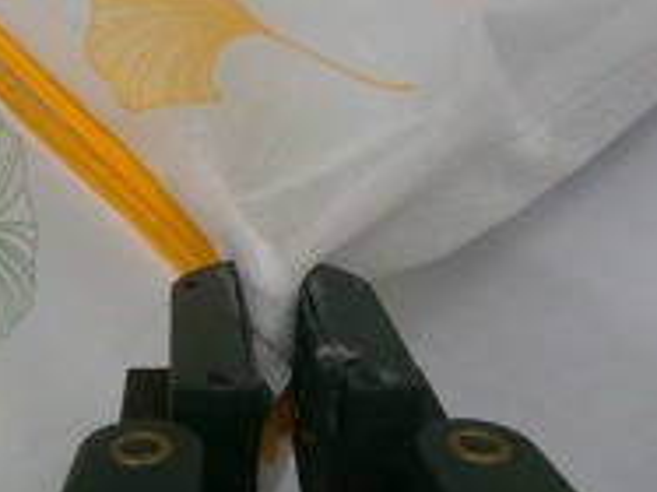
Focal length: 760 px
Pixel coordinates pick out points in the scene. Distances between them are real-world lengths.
Operator: So how far is the point at (22, 159) from the point at (433, 370)?
Robot: About 0.107m, straight-line.
Operator: If you measured from the camera, would the point at (22, 159) or the point at (472, 339) be closer?
Robot: The point at (472, 339) is closer to the camera.
Operator: Could you estimate how far the point at (289, 124) is from the camera?
Robot: Somewhere near 0.152m.
Operator: So how far away from us is the point at (433, 370) in this picture?
Robot: The camera is 0.151m from the point at (433, 370).
Operator: Could you estimate how far the point at (19, 416) is from the camera?
Robot: Roughly 0.160m.
